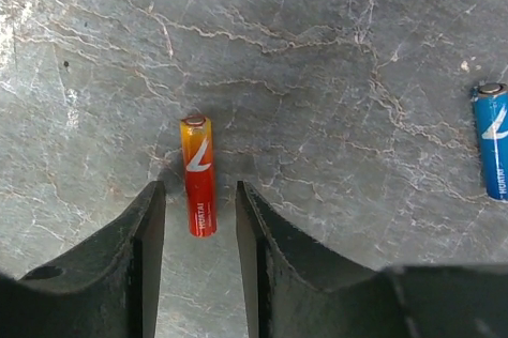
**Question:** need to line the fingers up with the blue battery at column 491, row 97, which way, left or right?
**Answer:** Right.

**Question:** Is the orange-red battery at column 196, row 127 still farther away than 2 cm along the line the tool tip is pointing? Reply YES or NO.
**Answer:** NO.

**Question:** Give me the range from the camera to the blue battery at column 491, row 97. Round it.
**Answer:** 14 cm.

